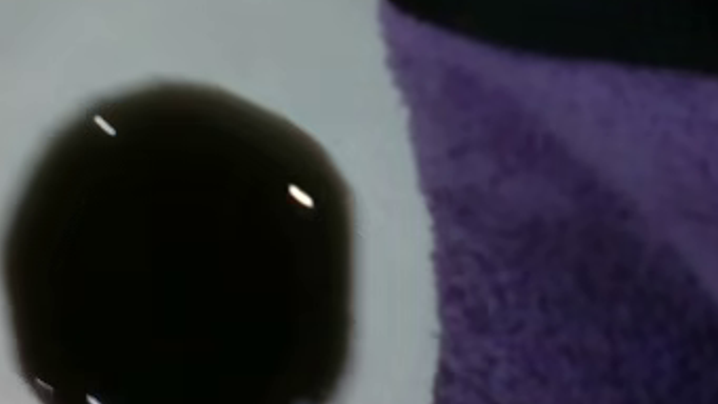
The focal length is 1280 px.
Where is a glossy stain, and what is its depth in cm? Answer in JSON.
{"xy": [180, 280], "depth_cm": 13.8}
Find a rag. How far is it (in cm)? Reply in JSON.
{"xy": [630, 293], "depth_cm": 10.4}
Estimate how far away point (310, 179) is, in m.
0.134
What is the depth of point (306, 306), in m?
0.136
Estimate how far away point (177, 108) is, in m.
0.136
